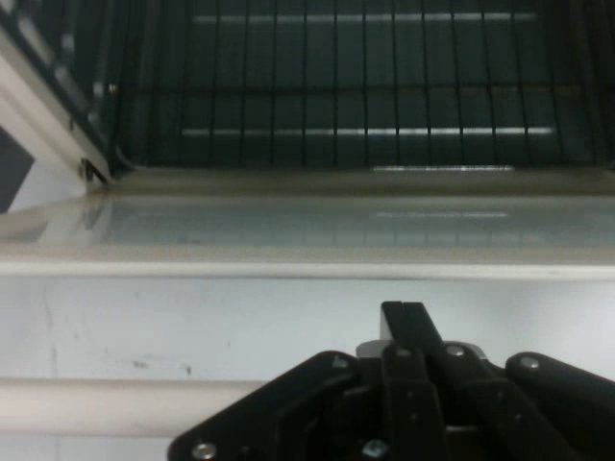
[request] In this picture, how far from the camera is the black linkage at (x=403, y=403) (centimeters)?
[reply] I'd estimate 11.0 centimeters.
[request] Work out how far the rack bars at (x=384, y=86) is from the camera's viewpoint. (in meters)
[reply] That's 0.463 meters.
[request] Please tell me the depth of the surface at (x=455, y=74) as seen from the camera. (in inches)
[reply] That's 18.2 inches.
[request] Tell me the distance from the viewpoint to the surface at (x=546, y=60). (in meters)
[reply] Close to 0.460 meters.
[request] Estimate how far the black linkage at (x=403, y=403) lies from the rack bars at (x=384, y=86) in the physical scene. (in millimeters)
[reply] I'd say 385 millimeters.
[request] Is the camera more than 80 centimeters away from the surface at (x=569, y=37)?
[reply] No
